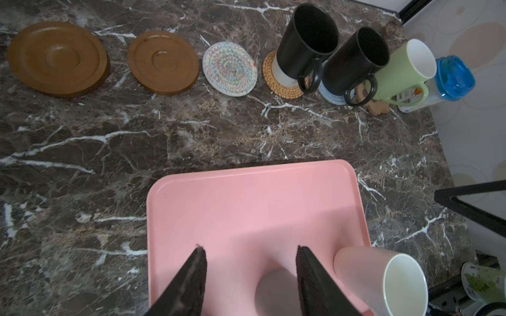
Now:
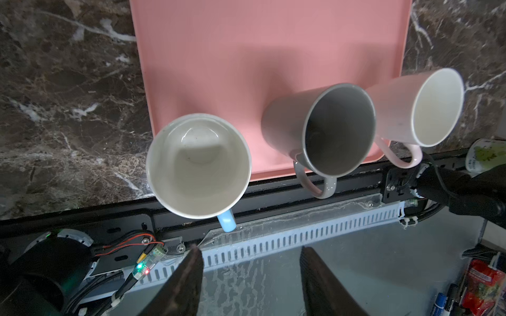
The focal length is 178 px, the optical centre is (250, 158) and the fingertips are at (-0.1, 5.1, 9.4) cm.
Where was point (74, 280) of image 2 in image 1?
out of view
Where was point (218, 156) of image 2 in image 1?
out of view
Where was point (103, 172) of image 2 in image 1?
out of view
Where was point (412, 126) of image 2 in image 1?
[386, 304]
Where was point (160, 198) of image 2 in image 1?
out of view
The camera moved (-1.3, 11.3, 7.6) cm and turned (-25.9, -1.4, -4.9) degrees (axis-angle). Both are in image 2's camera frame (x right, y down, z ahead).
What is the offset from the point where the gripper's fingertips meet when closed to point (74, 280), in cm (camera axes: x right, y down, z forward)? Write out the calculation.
Match in image 1: out of view, so can't triangulate
Depth ≈ 19.3 cm
Right of the camera ≈ -19.2 cm
Down from the camera ≈ 12.4 cm
From the fingertips = (right, down, depth) − fingertips = (-19.2, 12.4, 19.3) − (-0.1, 5.1, 9.4) = (-19.1, 7.3, 9.9) cm
Is that point where the fingertips would close? no
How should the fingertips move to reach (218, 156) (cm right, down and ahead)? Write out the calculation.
Match in image 1: out of view, so can't triangulate
Depth ≈ 23.6 cm
Right of the camera = (x − centre x) × depth ÷ focal length = (218 − 250) × 23.6 ÷ 178 = -4.2 cm
Down from the camera = (y − centre y) × depth ÷ focal length = (156 − 158) × 23.6 ÷ 178 = -0.3 cm
From the fingertips = (right, down, depth) − fingertips = (-4.2, -0.3, 23.6) − (-0.1, 5.1, 9.4) = (-4.1, -5.4, 14.2) cm
Is that point where the fingertips would close? no
